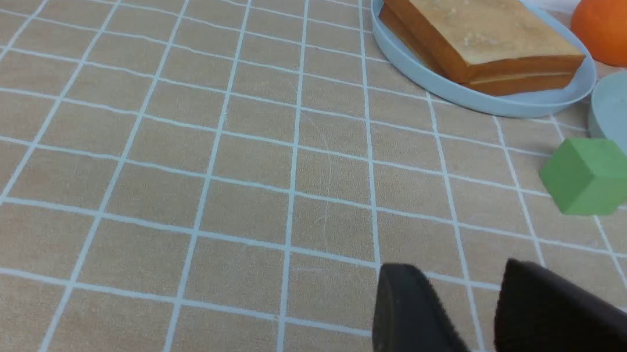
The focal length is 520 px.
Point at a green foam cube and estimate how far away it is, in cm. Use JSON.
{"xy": [584, 172], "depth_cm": 30.7}
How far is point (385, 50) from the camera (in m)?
0.410
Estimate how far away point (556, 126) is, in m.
0.390
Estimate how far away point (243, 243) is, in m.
0.269
